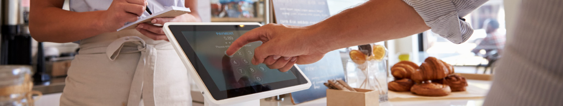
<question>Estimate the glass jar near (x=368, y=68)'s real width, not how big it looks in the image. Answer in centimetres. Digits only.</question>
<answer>14.0</answer>
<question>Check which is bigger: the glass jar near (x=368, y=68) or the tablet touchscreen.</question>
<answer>tablet touchscreen</answer>
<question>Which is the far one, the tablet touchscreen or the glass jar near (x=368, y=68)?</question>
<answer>glass jar</answer>
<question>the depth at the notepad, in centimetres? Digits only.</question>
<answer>84.4</answer>
